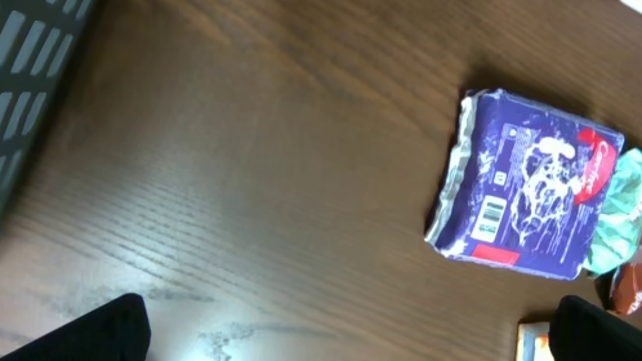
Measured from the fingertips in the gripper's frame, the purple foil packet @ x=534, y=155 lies 13.5 cm right, 5.0 cm down and 20.5 cm forward.
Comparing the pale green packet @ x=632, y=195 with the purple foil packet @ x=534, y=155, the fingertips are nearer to the purple foil packet.
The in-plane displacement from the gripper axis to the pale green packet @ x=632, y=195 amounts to 24.0 cm right and 10.0 cm down.
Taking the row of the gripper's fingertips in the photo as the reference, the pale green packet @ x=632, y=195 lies above it.
